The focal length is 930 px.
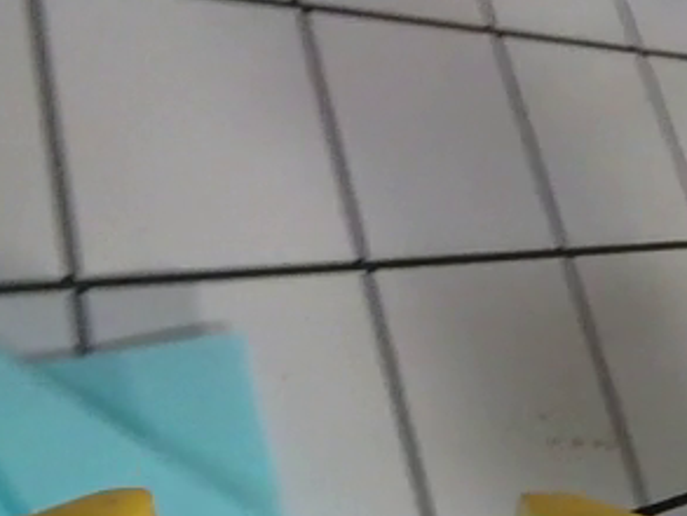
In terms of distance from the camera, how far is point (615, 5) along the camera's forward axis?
0.455 metres

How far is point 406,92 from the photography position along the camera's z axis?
0.350 m

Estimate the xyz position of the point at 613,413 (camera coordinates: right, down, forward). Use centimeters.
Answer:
(10.1, 5.8, 35.4)

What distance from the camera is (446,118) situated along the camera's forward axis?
1.171 ft

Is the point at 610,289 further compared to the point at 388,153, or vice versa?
the point at 610,289

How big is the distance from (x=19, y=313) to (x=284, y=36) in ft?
0.461

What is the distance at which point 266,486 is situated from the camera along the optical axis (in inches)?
10.38

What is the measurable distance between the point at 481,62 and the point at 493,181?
56mm

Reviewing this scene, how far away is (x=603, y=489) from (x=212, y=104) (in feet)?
0.632

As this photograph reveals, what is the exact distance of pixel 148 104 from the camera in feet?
0.931

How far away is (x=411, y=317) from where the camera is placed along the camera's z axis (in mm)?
314

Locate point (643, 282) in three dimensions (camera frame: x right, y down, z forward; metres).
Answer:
(0.125, 0.010, 0.391)

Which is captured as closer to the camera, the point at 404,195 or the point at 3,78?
the point at 3,78

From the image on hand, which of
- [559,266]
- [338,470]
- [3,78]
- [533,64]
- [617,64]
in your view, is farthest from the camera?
[617,64]

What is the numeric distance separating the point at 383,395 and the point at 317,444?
0.030 meters

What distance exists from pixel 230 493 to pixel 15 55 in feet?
0.456

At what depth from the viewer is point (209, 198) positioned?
28.4 cm

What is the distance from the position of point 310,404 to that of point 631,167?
21.0 cm

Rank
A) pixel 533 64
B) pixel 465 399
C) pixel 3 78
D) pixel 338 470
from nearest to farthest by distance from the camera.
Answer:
1. pixel 3 78
2. pixel 338 470
3. pixel 465 399
4. pixel 533 64

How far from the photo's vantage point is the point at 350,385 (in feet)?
0.954

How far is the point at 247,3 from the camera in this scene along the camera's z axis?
32.1cm

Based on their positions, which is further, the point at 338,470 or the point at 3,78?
the point at 338,470

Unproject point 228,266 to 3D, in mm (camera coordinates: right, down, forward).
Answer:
(-35, 2, 280)
